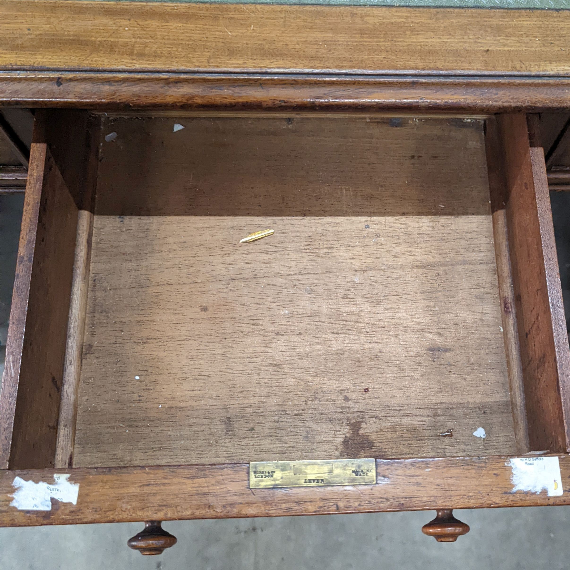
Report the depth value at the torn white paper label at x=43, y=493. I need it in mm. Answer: 583 millimeters.
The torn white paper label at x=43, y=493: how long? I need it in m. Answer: 0.053 meters.
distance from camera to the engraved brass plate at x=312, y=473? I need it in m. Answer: 0.609 meters.
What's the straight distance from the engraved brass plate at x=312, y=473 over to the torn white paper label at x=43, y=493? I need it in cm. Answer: 21.4 centimeters.
